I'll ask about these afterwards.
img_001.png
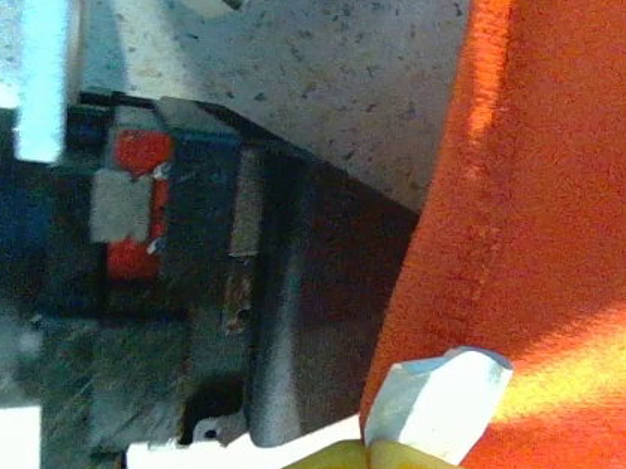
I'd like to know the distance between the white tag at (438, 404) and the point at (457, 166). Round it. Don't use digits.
five centimetres

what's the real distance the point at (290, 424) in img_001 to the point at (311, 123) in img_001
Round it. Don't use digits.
eight centimetres

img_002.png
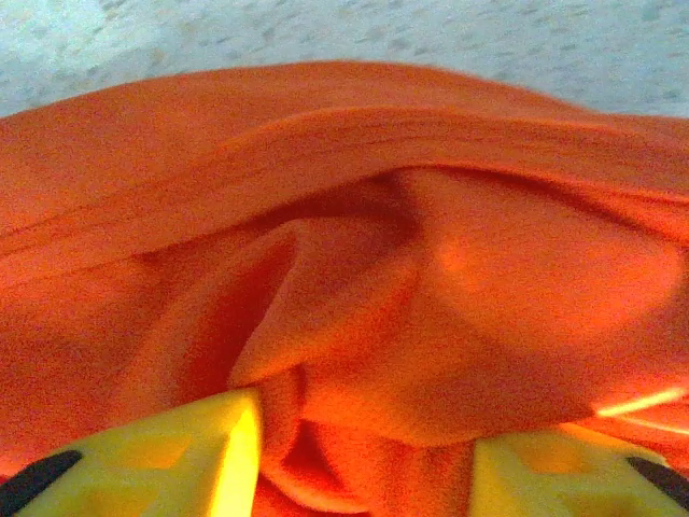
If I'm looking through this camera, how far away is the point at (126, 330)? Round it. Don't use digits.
ten centimetres

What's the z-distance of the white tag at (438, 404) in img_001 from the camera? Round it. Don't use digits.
nine centimetres

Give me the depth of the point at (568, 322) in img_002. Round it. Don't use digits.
seven centimetres

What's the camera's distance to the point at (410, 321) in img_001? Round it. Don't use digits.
eleven centimetres

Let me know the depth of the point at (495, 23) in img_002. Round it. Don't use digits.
fifteen centimetres

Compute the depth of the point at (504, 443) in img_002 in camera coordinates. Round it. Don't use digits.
seven centimetres

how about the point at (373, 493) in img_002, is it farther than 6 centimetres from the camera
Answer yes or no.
yes

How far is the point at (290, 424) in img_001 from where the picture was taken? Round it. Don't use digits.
twelve centimetres

